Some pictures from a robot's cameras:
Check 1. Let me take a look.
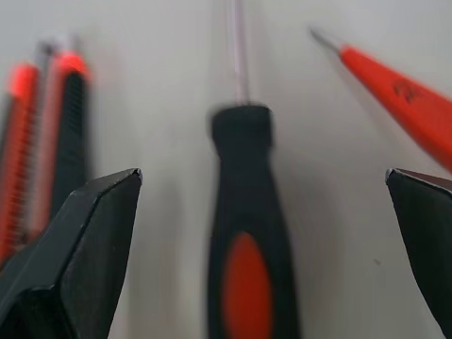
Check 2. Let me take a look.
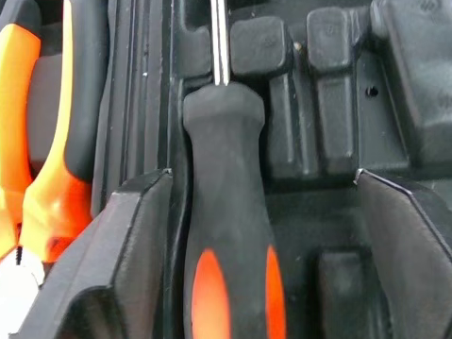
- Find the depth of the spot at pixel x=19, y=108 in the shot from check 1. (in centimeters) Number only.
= 15.6
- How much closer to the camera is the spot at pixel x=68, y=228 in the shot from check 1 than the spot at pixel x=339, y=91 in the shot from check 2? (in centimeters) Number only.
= 3.5
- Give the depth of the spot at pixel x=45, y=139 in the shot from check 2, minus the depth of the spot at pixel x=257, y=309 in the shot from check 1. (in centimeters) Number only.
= 3.0
